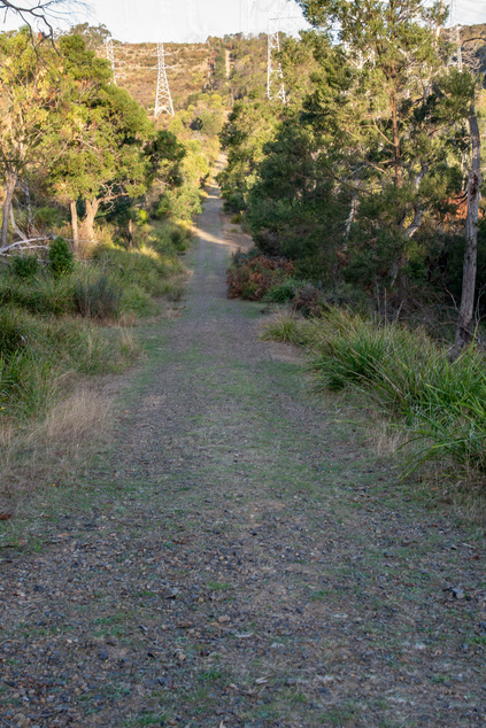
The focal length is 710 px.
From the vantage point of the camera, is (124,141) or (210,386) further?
(124,141)

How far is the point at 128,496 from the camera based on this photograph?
553 cm

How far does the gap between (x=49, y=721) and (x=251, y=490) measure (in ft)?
9.84

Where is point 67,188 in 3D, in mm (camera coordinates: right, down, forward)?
(-6372, -6356, 25307)

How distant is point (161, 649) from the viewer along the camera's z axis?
337 centimetres

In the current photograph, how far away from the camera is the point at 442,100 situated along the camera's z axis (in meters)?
13.8

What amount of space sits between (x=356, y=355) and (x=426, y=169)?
334 inches

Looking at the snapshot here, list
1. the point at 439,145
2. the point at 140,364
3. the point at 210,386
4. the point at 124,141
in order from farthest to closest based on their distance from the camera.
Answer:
the point at 124,141 → the point at 439,145 → the point at 140,364 → the point at 210,386

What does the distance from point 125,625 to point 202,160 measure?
2766 inches

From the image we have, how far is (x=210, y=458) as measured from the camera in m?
6.54

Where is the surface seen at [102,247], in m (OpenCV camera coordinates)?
(-5.00, -4.17, 25.06)

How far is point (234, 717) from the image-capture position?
2.87 metres

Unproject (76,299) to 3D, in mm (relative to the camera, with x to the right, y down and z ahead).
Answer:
(-3436, -1343, 14519)

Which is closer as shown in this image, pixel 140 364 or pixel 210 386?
pixel 210 386

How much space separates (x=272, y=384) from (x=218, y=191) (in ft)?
212

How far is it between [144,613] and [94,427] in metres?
3.74

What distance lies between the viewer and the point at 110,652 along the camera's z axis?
333 cm

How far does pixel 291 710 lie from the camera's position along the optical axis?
2915mm

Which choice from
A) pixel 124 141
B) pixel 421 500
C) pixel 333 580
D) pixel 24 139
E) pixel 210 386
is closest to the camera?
pixel 333 580

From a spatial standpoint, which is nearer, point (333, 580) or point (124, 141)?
point (333, 580)

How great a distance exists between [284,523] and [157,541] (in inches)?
35.8

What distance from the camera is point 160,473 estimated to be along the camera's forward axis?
610 centimetres

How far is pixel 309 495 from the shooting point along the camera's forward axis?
562cm
